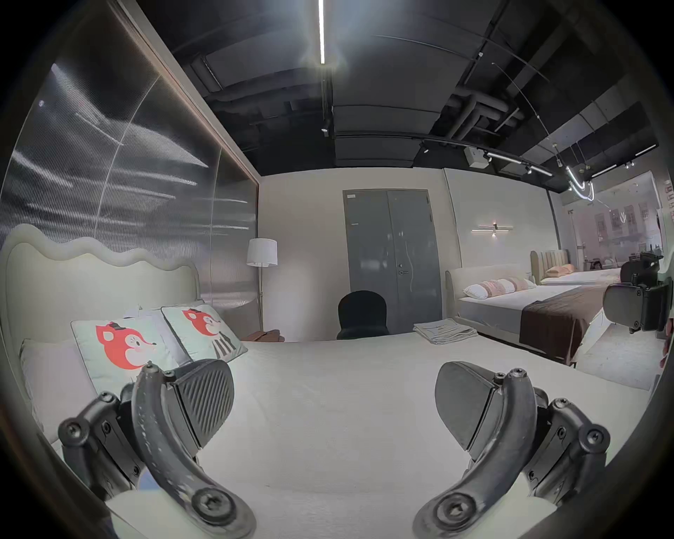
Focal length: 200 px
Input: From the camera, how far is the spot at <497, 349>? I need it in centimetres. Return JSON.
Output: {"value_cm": 70.5}
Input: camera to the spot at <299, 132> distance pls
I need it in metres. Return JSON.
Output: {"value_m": 3.038}
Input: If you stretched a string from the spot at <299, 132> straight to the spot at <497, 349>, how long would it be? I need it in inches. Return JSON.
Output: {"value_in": 156.6}
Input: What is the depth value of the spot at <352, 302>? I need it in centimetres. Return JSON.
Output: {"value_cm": 200.8}
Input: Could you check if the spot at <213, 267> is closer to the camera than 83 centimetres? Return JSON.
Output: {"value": false}
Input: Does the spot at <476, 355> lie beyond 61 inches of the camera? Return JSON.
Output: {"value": false}
